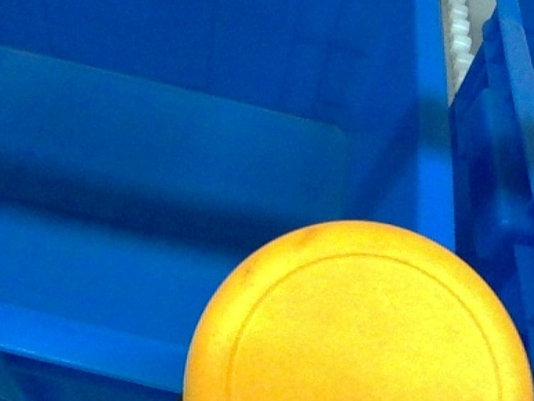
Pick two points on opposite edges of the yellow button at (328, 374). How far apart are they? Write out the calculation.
Actual size ≈ 4.1 cm
Edge pixels: (184, 374), (530, 374)
Apparent size = 530 − 184 = 346 px
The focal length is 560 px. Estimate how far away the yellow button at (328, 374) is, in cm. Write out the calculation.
Distance = focal length × actual size ÷ apparent size = 560 × 4.1 ÷ 346 = 6.6 cm
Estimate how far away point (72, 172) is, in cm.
40.8
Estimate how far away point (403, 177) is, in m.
0.264
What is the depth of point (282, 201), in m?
0.420
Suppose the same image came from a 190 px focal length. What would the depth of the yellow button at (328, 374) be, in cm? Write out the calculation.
Distance = focal length × actual size ÷ apparent size = 190 × 4.1 ÷ 346 = 2.3 cm
